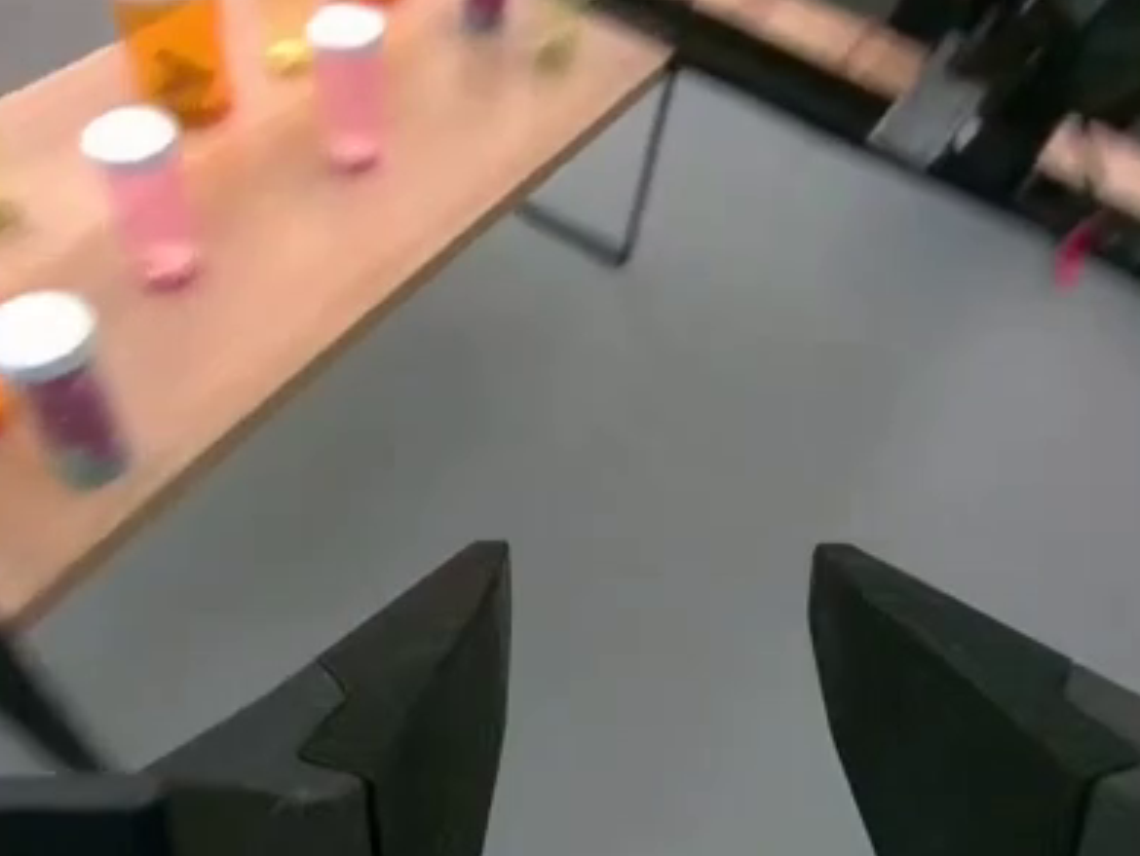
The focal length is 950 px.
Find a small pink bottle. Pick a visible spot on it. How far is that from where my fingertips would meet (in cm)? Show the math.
Where the fingertips would meet: pixel (666, 584), depth ≈ 11.0 cm
Small pink bottle: pixel (133, 135), depth ≈ 30.2 cm
Forward = object depth - fingertip depth = 30.2 - 11.0 = 19.2 cm
Right of the fingertips ≈ -15.3 cm
Down from the fingertips ≈ -11.0 cm
Straight-line distance = sqrt(forward^2 + right^2 + down^2) = sqrt(19.2^2 + (-15.3)^2 + (-11.0)^2) = 26.9 cm
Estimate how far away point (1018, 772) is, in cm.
6.5
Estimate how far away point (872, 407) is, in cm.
55.4
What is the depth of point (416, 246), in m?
0.377
